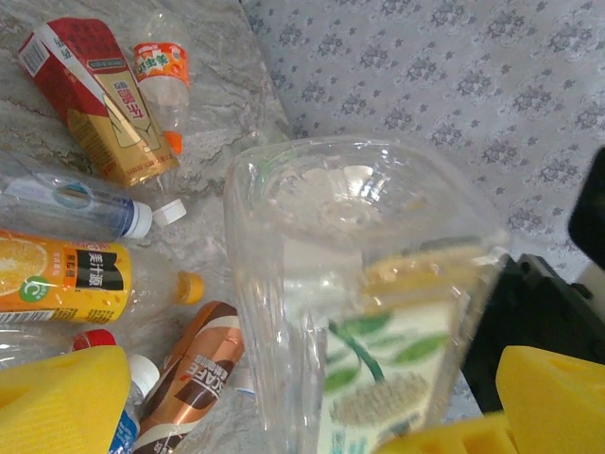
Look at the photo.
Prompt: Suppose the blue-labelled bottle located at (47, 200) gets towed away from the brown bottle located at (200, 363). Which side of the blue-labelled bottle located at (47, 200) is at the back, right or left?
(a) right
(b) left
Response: (a) right

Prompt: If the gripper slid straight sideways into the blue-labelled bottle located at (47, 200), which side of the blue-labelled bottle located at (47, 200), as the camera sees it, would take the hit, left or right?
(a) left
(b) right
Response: (b) right

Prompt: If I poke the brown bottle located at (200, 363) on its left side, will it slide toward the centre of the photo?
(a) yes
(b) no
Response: (a) yes

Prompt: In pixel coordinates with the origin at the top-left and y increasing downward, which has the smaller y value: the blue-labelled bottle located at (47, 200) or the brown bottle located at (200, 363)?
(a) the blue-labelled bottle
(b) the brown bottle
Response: (a) the blue-labelled bottle

